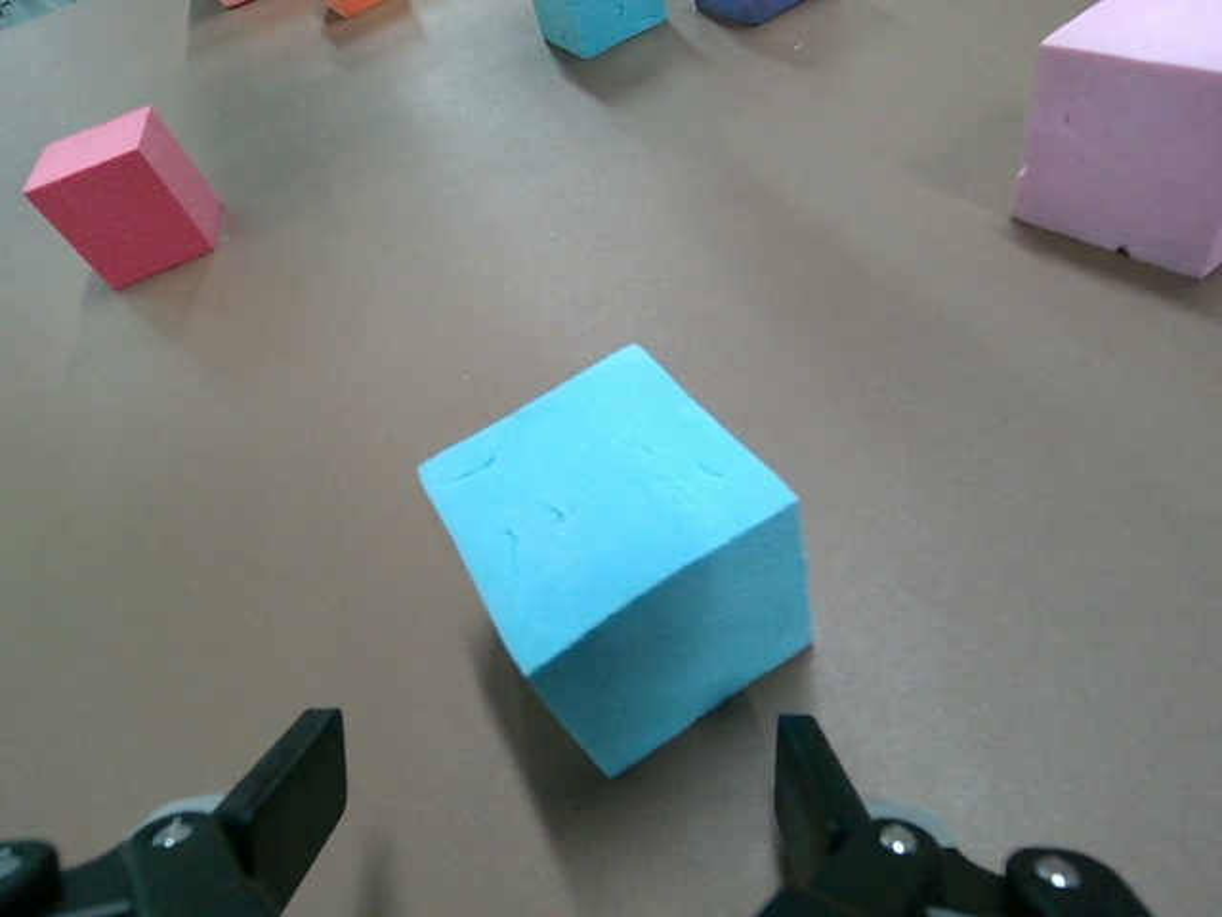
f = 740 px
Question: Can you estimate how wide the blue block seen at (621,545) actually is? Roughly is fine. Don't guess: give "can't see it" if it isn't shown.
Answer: 60 mm

